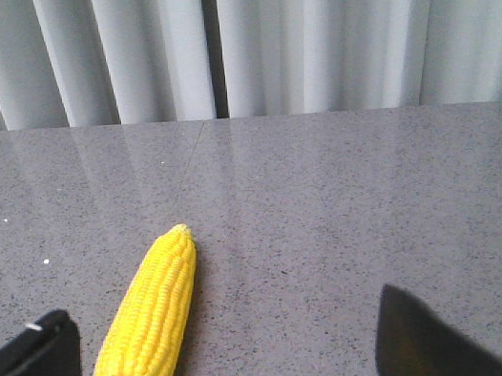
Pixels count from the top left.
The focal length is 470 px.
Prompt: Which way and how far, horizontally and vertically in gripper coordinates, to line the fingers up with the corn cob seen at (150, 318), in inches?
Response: 2.1 inches left; 4.3 inches down

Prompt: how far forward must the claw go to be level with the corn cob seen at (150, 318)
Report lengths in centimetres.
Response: 17.7 centimetres

